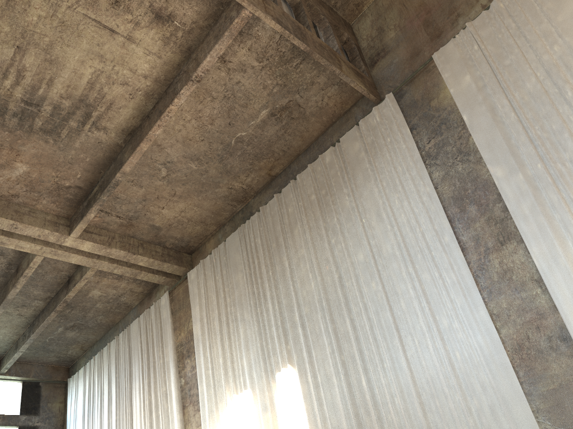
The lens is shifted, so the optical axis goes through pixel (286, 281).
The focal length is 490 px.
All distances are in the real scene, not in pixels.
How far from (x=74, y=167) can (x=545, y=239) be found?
9635 mm

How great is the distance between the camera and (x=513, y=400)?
22.8 ft

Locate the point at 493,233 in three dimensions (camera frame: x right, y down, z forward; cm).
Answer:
(333, -76, 790)

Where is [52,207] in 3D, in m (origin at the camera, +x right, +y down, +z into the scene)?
(-5.75, -1.81, 12.08)

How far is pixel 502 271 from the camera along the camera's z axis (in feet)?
25.1

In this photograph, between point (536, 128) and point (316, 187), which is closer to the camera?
point (536, 128)

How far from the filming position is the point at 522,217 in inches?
293

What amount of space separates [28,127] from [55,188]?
1853 mm

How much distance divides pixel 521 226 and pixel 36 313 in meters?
14.8

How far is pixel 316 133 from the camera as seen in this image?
37.9 ft

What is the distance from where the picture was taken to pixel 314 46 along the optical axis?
915 centimetres

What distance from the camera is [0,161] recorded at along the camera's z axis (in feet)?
34.8

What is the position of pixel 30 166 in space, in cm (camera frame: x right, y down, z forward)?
(-565, -254, 1085)

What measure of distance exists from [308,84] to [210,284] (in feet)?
19.1

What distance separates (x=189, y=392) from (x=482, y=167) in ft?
30.2

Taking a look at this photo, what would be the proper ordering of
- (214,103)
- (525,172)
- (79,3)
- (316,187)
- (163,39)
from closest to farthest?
(525,172) → (79,3) → (163,39) → (214,103) → (316,187)

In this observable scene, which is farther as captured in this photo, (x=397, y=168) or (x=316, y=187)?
(x=316, y=187)

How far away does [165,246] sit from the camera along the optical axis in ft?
46.8

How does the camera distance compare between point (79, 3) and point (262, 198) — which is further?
point (262, 198)

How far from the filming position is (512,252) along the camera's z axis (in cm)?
760

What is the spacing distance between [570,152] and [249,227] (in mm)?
7517

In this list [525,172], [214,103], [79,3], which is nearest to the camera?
[525,172]

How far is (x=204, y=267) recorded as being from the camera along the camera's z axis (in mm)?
13851
